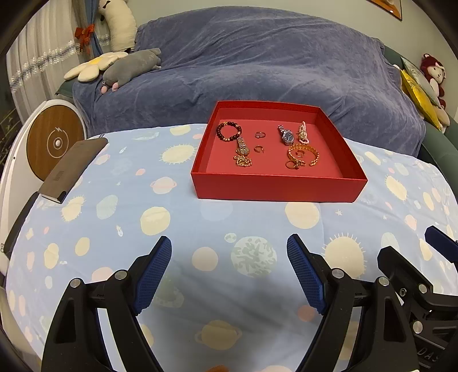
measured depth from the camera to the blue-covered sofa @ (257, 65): 78.0 cm
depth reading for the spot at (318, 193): 21.7 cm
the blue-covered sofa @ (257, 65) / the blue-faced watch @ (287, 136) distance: 74.6 cm
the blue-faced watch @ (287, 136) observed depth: 31.5 cm
